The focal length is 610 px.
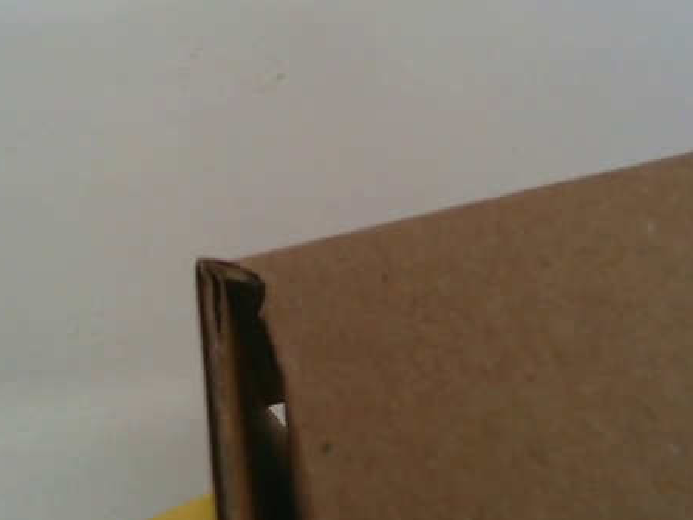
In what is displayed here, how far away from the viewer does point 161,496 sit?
20.9 cm

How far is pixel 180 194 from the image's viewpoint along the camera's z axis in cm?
24.6

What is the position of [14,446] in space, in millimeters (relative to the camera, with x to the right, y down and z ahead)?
(-114, 64, 200)

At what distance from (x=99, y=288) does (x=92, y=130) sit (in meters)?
0.067

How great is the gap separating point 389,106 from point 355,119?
0.020 m

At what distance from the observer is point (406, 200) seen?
27.7 cm

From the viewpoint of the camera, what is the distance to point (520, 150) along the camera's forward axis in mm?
306

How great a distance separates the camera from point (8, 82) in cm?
23.9

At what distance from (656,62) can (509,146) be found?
0.401 feet

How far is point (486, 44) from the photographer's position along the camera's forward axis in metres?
0.322

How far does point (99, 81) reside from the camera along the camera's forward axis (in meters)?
0.251

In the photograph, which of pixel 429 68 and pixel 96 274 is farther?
pixel 429 68

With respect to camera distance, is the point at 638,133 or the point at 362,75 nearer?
the point at 362,75

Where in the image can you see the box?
(546, 410)

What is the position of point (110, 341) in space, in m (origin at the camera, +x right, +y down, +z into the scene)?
(-0.088, 0.030, 0.220)

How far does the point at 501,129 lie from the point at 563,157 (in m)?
0.036

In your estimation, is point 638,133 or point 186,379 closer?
point 186,379

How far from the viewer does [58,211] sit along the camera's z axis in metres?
0.229
